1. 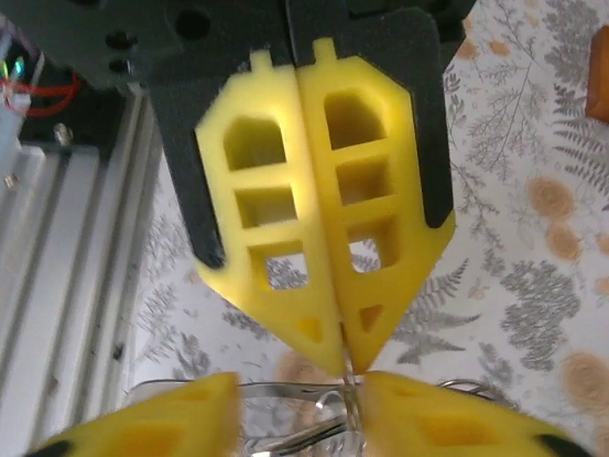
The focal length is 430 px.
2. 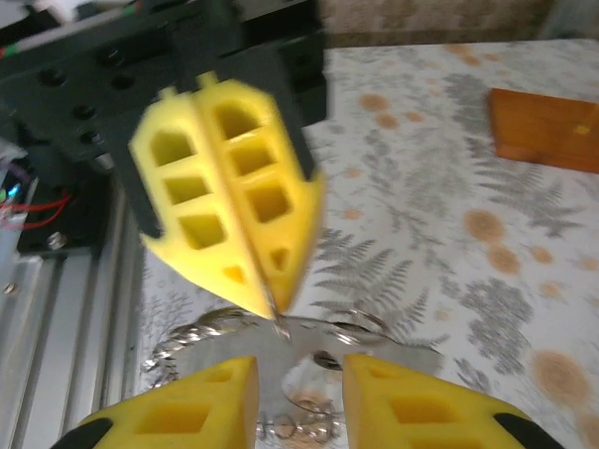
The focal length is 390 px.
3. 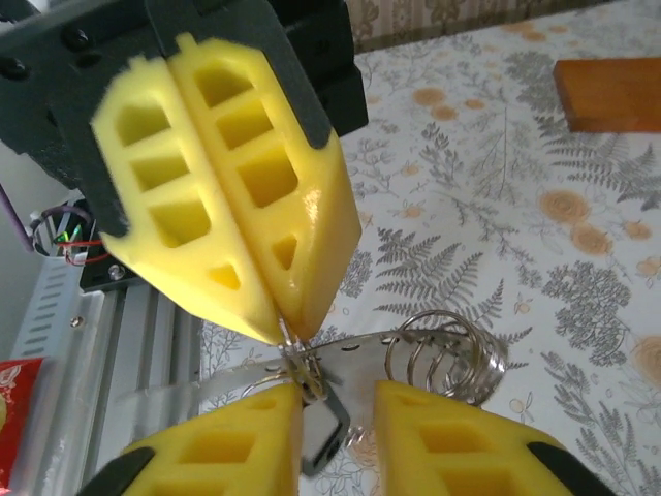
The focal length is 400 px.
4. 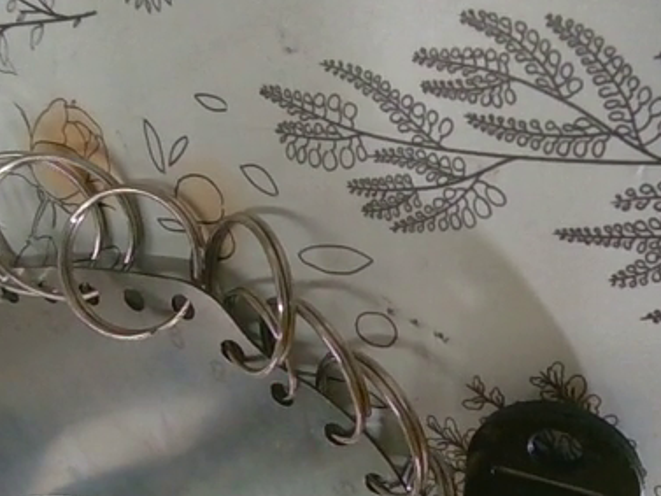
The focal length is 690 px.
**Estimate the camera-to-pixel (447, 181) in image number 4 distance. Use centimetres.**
Approx. 8.1 centimeters

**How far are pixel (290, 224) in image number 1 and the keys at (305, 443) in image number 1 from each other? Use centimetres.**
Approx. 21.4 centimeters

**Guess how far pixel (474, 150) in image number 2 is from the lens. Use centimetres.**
Approx. 45.1 centimeters

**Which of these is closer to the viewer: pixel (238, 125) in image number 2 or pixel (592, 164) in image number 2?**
Pixel (238, 125) in image number 2

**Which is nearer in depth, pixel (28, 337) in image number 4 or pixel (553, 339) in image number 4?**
Pixel (553, 339) in image number 4

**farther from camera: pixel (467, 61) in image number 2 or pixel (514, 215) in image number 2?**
Pixel (467, 61) in image number 2

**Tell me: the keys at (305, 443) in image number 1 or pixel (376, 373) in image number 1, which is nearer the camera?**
Pixel (376, 373) in image number 1

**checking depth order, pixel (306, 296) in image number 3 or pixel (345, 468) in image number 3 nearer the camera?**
Pixel (306, 296) in image number 3

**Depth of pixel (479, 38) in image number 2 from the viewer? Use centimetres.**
Approx. 70.6 centimeters

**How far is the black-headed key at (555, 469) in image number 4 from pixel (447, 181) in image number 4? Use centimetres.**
Approx. 3.9 centimeters

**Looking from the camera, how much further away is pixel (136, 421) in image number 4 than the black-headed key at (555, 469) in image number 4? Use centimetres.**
Approx. 4.5 centimeters

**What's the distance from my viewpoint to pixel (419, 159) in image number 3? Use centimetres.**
Approx. 41.4 centimeters

